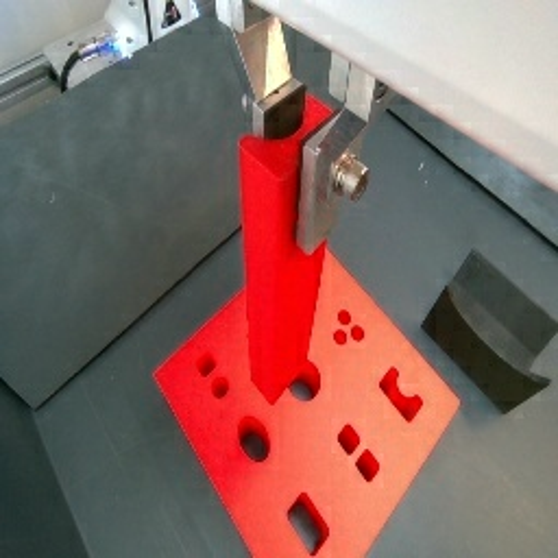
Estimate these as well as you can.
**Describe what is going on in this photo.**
A metal gripper is holding a tall red piece upright above a flat red board with holes of different shapes. A dark block with a curved side lies to the right. Everything is on a dark grey surface, with some machine parts visible at the top left.

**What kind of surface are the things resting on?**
They are resting on a smooth, dark grey surface.

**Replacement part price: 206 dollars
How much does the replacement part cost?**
The replacement part costs 206 dollars.

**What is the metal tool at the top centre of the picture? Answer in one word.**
Gripper

**Between point (31, 243) and the red pole at pixel (284, 273), which is at greater depth?**
Of point (31, 243) and the red pole at pixel (284, 273), the one with the larger depth is point (31, 243).

